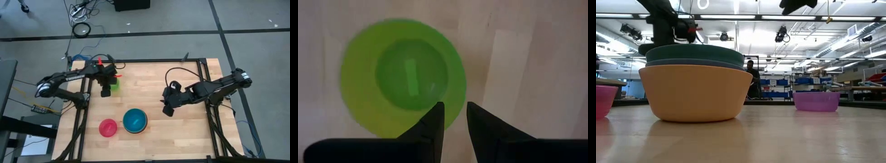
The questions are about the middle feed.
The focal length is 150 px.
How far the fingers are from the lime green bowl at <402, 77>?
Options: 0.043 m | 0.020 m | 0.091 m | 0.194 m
0.091 m

